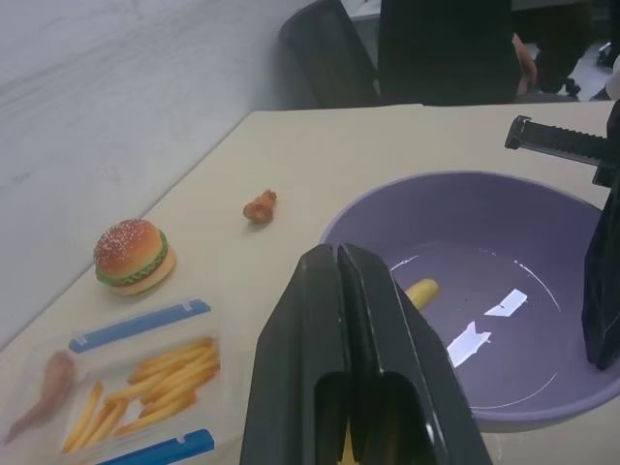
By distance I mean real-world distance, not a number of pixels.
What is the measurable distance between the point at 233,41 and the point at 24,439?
783 mm

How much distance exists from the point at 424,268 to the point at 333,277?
0.16 metres

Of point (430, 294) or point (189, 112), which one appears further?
point (189, 112)

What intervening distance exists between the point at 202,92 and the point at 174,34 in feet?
0.37

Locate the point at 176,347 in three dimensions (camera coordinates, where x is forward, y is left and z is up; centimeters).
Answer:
(36.5, 12.5, -10.9)

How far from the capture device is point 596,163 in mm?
209

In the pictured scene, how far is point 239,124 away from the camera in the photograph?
87.3cm

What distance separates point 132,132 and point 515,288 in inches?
24.82

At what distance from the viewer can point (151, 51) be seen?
0.66 m

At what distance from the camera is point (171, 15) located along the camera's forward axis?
0.69m

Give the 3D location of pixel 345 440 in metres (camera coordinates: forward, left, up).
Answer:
(0.064, -0.006, -0.035)

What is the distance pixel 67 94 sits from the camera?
0.55 m

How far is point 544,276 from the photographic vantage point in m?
0.20

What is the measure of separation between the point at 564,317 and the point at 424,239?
0.263 feet

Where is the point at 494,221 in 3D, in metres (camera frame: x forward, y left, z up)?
(0.217, -0.106, 0.007)

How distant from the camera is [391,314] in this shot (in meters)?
0.07

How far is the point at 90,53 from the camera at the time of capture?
569mm

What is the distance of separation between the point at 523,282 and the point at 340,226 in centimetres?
10.5

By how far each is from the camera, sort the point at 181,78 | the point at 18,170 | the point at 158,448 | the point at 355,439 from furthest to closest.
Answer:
the point at 181,78, the point at 18,170, the point at 158,448, the point at 355,439

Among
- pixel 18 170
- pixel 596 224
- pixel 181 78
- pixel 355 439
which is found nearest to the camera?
pixel 355 439

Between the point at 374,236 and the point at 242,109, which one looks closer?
the point at 374,236

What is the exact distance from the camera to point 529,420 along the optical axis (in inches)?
5.12

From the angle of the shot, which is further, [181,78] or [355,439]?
[181,78]
